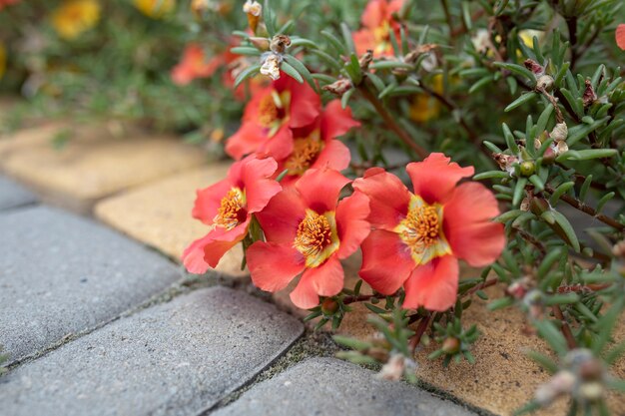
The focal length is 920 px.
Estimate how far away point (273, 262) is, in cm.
27.8
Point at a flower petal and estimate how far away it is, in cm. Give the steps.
Pixel: (473, 224)
Edges: (464, 184), (482, 265)
Size in the image = √((482 - 464)² + (265 - 184)²) = 83 px
Actual size ≈ 2.3 cm
Distance = focal length · actual size / size in the image = 920 · 2.3 / 83 = 25.5 cm
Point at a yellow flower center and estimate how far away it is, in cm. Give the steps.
Pixel: (423, 230)
Edges: (415, 196), (429, 260)
Size in the image = √((429 - 415)² + (260 - 196)²) = 66 px
Actual size ≈ 1.9 cm
Distance = focal length · actual size / size in the image = 920 · 1.9 / 66 = 26.5 cm
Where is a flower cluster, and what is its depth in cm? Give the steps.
Pixel: (333, 219)
Edges: (202, 190), (498, 252)
Size in the image = √((498 - 202)² + (252 - 190)²) = 302 px
Actual size ≈ 9.1 cm
Distance = focal length · actual size / size in the image = 920 · 9.1 / 302 = 27.7 cm
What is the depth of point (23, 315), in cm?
29.0
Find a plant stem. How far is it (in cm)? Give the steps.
Pixel: (391, 122)
Edges: (359, 85), (424, 158)
Size in the image = √((424 - 359)² + (158 - 85)²) = 98 px
Actual size ≈ 3.3 cm
Distance = focal length · actual size / size in the image = 920 · 3.3 / 98 = 31.0 cm
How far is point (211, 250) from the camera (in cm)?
27.6
